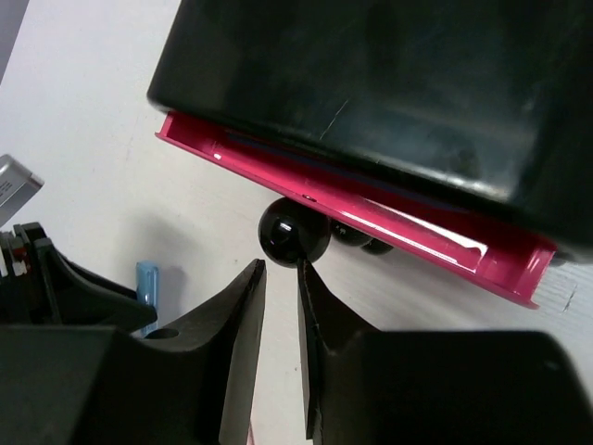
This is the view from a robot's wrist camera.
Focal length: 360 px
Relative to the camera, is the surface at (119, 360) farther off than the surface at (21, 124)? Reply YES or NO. NO.
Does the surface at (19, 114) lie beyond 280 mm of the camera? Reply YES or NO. YES.
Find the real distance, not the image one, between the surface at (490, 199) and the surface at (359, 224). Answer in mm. 43 mm.
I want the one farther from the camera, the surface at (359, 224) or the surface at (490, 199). The surface at (359, 224).
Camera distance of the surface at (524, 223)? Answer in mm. 95 mm.
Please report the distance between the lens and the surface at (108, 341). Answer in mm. 33 mm.
